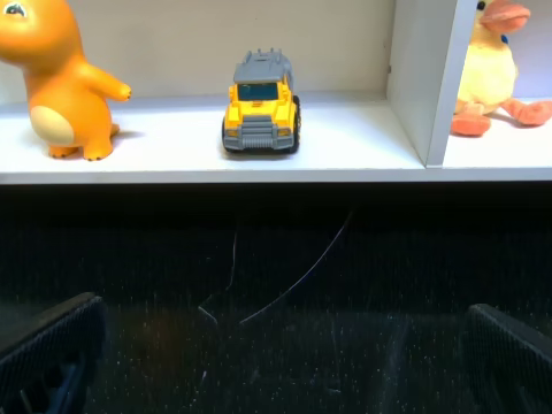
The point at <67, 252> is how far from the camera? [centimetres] 36.6 centimetres.
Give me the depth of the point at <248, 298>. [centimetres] 30.7 centimetres.
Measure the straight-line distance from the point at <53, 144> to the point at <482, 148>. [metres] 0.360 metres.
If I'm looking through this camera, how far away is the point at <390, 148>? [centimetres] 31.8 centimetres.
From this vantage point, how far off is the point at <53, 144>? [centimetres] 31.6 centimetres.
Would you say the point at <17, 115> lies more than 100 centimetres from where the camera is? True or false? False.
